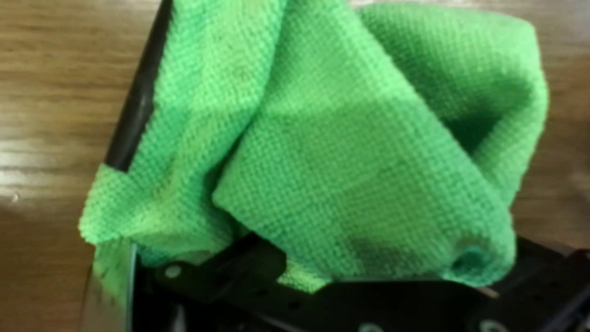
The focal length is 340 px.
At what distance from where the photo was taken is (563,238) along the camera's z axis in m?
0.150

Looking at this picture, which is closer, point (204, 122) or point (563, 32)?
point (204, 122)

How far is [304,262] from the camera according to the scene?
0.338 ft

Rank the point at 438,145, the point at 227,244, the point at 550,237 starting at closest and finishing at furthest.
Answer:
the point at 438,145 < the point at 227,244 < the point at 550,237

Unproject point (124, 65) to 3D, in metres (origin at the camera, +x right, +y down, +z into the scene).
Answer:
(-0.061, -0.037, 0.121)

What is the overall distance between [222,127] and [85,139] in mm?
61

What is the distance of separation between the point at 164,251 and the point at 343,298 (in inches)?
2.27

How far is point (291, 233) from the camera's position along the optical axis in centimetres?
10.3

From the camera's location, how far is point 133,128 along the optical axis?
0.100 metres

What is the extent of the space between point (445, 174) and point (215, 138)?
2.64 inches

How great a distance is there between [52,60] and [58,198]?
5.2cm

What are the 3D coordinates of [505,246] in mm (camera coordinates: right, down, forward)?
(55, 21, 89)

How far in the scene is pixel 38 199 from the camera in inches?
5.18

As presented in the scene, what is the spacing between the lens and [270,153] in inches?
4.12

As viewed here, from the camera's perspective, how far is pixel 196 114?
105mm

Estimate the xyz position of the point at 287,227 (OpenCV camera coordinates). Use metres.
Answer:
(-0.002, 0.018, 0.103)

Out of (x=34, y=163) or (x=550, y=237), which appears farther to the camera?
(x=550, y=237)

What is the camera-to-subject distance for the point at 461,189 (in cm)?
8.9

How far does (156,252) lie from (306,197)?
0.161 feet

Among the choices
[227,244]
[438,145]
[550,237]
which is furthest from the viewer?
[550,237]

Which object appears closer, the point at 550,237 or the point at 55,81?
the point at 55,81

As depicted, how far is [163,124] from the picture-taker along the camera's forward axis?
0.336ft

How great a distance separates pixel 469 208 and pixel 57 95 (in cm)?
14.1
